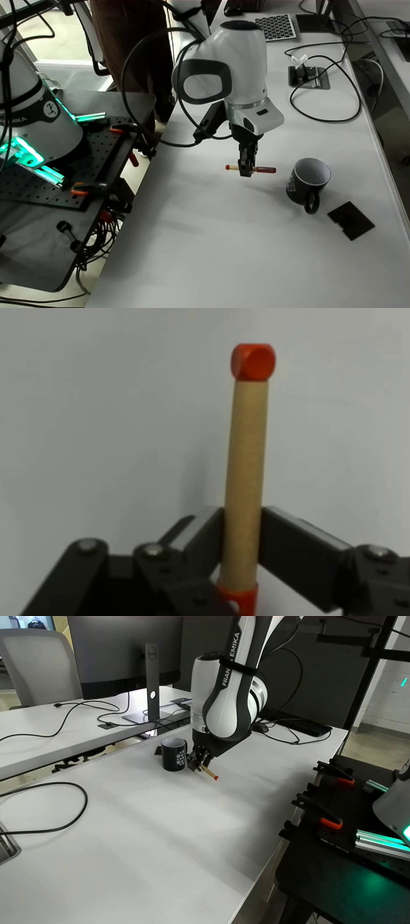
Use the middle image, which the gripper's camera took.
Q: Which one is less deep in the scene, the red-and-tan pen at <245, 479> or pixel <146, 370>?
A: red-and-tan pen at <245, 479>
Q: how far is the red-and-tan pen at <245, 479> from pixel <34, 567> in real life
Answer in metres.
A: 0.163
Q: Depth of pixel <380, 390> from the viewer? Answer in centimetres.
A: 19.0
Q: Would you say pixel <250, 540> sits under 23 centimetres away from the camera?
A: Yes.
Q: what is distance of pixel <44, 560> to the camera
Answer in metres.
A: 0.245
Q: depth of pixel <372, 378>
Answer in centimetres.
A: 18.7
